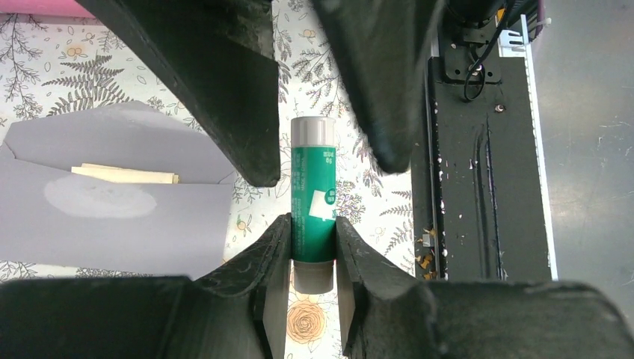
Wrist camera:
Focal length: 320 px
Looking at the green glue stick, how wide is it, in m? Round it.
0.02 m
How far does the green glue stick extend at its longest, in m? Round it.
0.07 m
